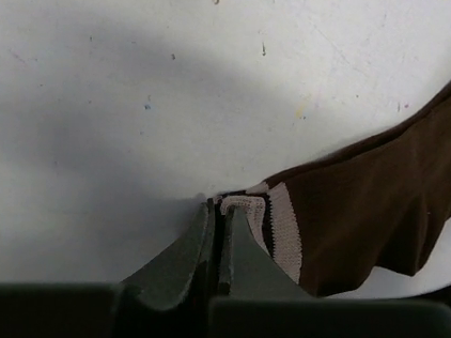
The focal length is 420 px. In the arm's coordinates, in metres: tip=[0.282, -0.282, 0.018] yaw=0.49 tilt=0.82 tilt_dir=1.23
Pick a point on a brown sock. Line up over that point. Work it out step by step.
Brown sock: pixel (372, 204)
Where the gripper would land: (210, 204)
Offset right in the image: about 0.090 m
Offset up in the image: about -0.023 m
Image right, in the arm's axes = (cos(yaw), sin(yaw)) = (cos(0.49), sin(0.49)) = (0.882, 0.471)
Image up, in the arm's axes = (-sin(yaw), cos(yaw)) = (-0.471, 0.882)
Move = offset right * image right + offset up * image up = 0.090 * (0.882, 0.471) + (-0.023) * (-0.471, 0.882) = (0.090, 0.022) m
Target = tip + move = (0.282, -0.282) + (0.090, 0.022) = (0.372, -0.260) m
Distance to move = sqrt(0.090^2 + 0.022^2) = 0.093 m
Lined up already (within 0.02 m)? 0.093 >= 0.02, so no
